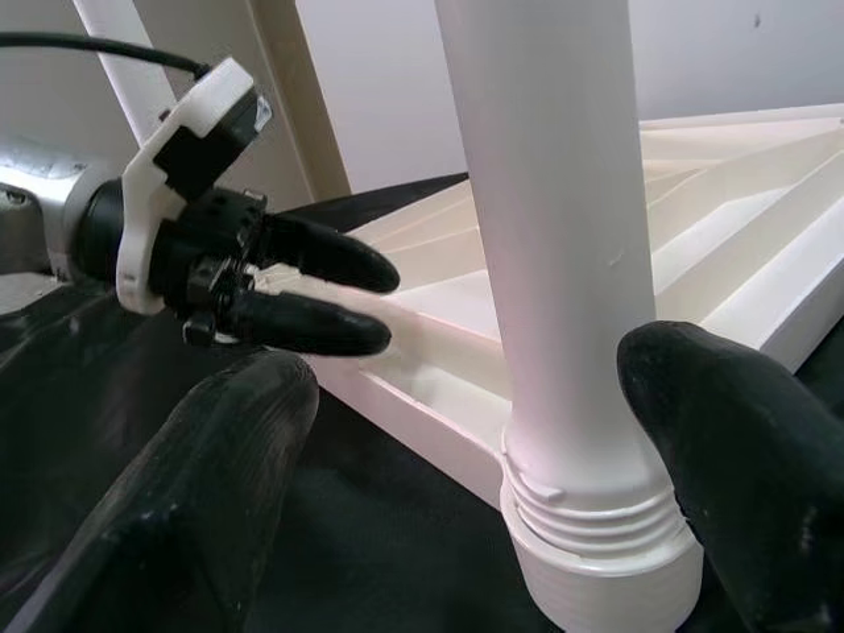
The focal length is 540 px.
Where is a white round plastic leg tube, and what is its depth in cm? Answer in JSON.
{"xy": [611, 557], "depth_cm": 13.7}
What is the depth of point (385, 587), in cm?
18.8
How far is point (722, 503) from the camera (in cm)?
7.1
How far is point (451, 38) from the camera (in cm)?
10.6
